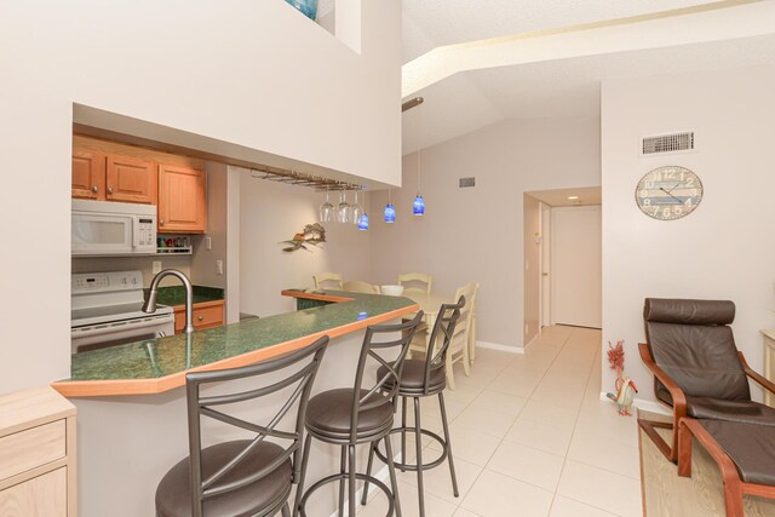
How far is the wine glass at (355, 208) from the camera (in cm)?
259.0
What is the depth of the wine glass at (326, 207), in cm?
260.4
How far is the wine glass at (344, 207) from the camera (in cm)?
256.1
